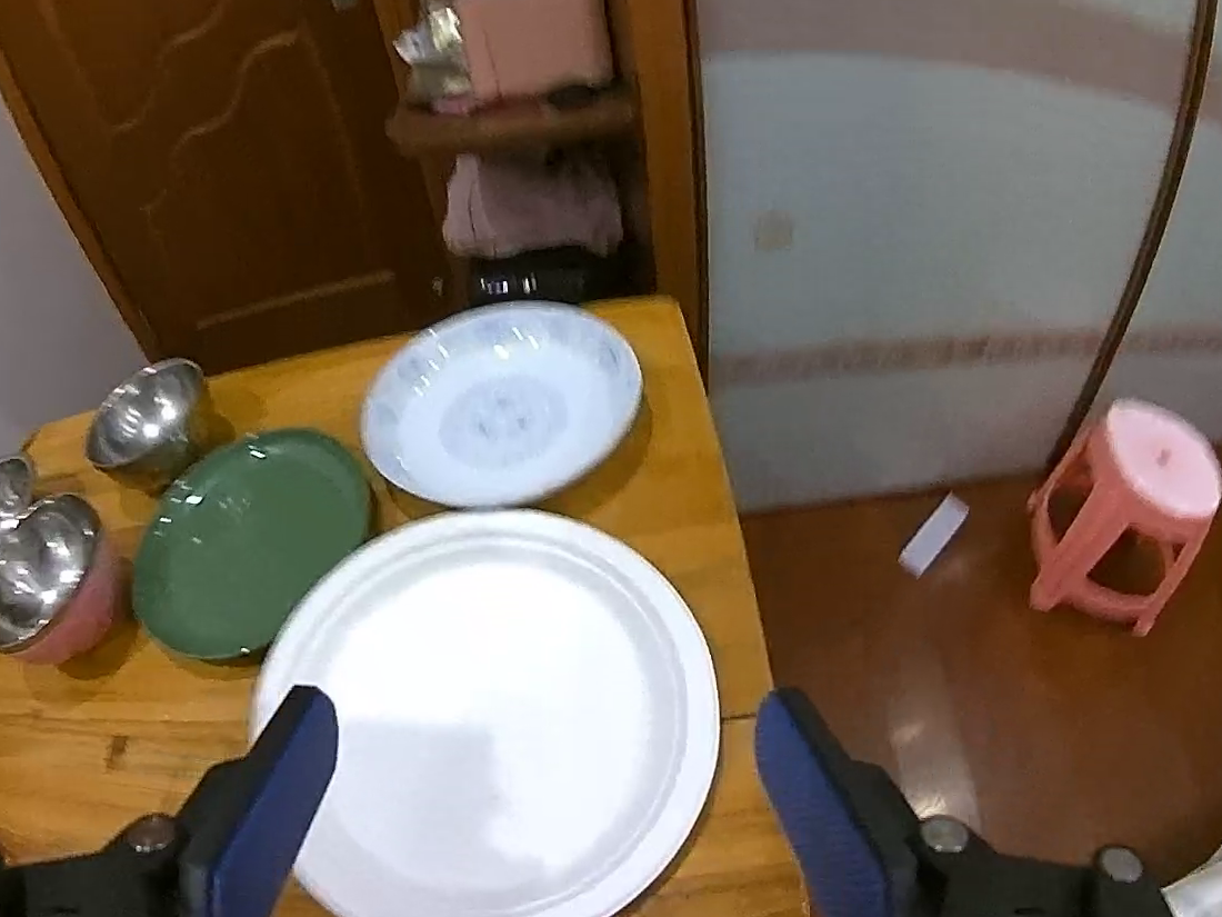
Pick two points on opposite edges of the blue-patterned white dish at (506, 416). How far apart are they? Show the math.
Physical size ≈ 17.9 cm
Edge pixels: (360, 424), (644, 389)
Size in the image = √((644 − 360)² + (424 − 389)²) = 286 px
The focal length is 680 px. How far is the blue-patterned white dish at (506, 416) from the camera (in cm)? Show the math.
Depth = focal length × physical size ÷ size in the image = 680 × 17.9 ÷ 286 = 42.6 cm
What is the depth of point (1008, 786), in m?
0.80
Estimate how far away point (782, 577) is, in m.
1.09
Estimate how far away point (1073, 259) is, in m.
0.72
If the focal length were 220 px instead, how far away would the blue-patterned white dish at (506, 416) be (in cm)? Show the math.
Depth = focal length × physical size ÷ size in the image = 220 × 17.9 ÷ 286 = 13.8 cm
